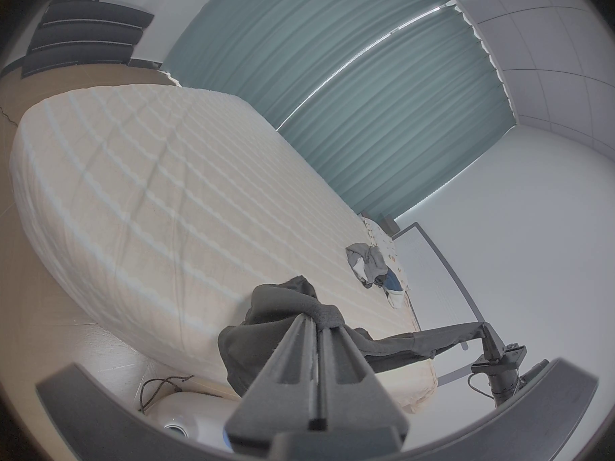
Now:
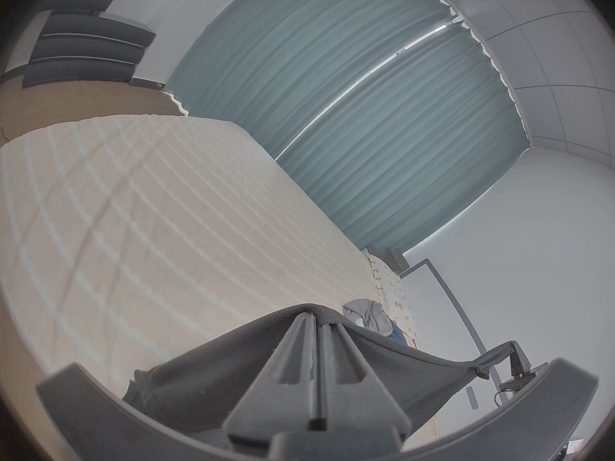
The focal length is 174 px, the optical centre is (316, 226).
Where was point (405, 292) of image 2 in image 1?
[396, 251]
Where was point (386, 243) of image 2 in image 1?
[379, 209]
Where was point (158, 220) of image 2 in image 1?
[206, 164]
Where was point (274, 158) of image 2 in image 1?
[276, 128]
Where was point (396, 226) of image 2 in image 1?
[388, 192]
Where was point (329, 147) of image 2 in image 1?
[326, 118]
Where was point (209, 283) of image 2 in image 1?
[251, 211]
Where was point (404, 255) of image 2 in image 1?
[396, 220]
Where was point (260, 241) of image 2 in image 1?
[280, 189]
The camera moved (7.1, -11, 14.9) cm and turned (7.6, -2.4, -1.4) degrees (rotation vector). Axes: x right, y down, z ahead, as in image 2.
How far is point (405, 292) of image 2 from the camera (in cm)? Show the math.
Match in image 1: (396, 251)
Lens distortion: too large to triangulate
Estimated depth: about 144.5 cm
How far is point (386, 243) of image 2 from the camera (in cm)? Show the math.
Match in image 1: (379, 209)
Lens distortion: small
Without the rotation = (379, 209) rotated by (-7.6, 2.4, 1.4) degrees = (387, 234)
Disparity in y = 234 - 243 = -9 px, too small to triangulate
Estimated depth: about 187.0 cm
